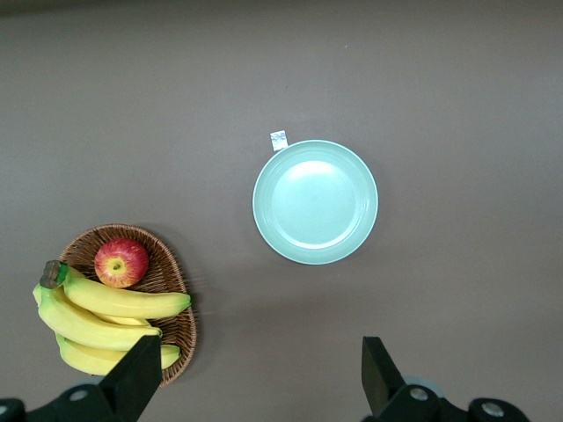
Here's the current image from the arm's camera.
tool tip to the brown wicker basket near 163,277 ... 43.4 cm
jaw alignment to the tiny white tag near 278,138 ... 0.0 cm right; 15.1 cm up
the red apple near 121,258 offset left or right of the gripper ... 22.7 cm left
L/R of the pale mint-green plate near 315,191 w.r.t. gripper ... right
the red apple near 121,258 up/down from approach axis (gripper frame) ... 3.1 cm down
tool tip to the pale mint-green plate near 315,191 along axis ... 39.7 cm
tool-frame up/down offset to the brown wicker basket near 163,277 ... 7.4 cm down
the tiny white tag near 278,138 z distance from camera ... 55.3 cm
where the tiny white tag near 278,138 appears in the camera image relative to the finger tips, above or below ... above
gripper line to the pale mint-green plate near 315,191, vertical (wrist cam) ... 6.6 cm up
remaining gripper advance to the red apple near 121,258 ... 32.9 cm
